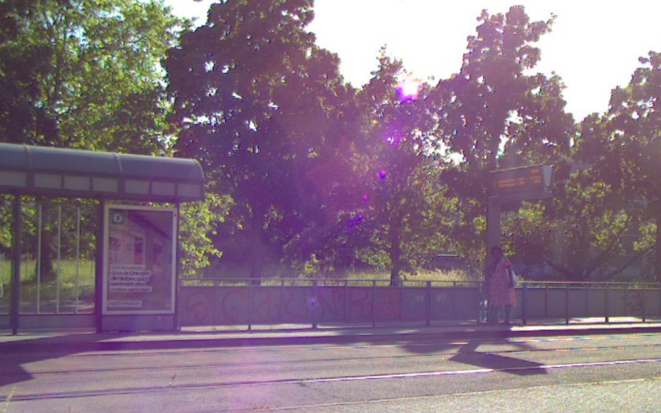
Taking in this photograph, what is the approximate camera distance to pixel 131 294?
1387cm

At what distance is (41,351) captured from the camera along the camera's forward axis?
35.5 feet

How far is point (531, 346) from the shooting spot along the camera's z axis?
13.0 meters

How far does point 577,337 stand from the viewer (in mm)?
14650

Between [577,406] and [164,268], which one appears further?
[164,268]

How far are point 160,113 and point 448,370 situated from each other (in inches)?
974

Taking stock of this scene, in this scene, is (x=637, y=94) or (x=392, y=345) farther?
(x=637, y=94)

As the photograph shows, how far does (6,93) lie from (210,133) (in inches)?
264

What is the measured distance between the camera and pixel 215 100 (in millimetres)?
27370

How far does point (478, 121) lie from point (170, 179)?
892 inches

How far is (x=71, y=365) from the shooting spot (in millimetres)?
9660

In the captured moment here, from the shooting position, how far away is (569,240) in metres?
47.2

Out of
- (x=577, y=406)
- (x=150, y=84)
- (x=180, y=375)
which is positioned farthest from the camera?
(x=150, y=84)

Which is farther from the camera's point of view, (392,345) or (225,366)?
(392,345)

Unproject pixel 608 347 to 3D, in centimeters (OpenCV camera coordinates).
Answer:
(475, 231, 1320)

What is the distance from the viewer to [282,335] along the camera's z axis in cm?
1328

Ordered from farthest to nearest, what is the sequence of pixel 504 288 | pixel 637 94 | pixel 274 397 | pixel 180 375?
pixel 637 94, pixel 504 288, pixel 180 375, pixel 274 397

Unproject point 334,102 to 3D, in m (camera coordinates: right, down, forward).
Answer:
(0.15, -3.88, 30.95)

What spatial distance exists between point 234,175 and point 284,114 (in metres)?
3.42

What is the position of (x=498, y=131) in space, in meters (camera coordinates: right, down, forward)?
(7.40, -3.14, 34.73)

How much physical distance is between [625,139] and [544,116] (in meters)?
8.08

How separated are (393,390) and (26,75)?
21.7 meters

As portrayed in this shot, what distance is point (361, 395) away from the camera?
26.6 ft
